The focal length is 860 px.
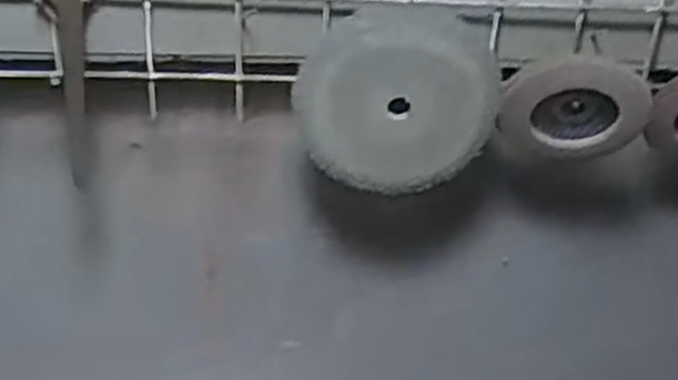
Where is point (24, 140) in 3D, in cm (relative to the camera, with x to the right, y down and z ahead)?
(-21.5, -3.4, 59.6)

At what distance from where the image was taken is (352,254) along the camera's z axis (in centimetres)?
66.7

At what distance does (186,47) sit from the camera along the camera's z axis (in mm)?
523

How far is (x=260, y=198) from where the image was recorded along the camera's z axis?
0.630m

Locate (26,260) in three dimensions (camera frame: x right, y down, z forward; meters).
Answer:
(-0.234, 0.053, 0.653)

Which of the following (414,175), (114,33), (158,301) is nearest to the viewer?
(114,33)

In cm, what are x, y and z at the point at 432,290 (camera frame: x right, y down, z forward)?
(7.7, 8.3, 70.5)

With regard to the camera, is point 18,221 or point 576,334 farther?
point 576,334

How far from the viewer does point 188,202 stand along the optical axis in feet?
2.082

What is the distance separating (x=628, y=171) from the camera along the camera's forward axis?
0.633m

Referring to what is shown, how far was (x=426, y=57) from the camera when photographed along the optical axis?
0.522 meters

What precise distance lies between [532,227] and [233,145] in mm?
242

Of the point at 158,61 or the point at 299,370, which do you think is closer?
the point at 158,61

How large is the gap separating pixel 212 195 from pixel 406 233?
149 mm

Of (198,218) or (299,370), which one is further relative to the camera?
(299,370)

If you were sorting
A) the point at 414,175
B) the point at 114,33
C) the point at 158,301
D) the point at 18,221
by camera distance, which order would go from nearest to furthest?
the point at 114,33 → the point at 414,175 → the point at 18,221 → the point at 158,301

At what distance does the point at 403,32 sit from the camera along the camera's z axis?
20.23 inches

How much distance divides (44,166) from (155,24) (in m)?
0.158

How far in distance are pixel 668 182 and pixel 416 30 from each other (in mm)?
254

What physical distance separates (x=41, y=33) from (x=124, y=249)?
198 mm

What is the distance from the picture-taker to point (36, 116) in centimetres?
59.0

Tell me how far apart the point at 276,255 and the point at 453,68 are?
0.723 feet

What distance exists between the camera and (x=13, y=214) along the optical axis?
0.624 m
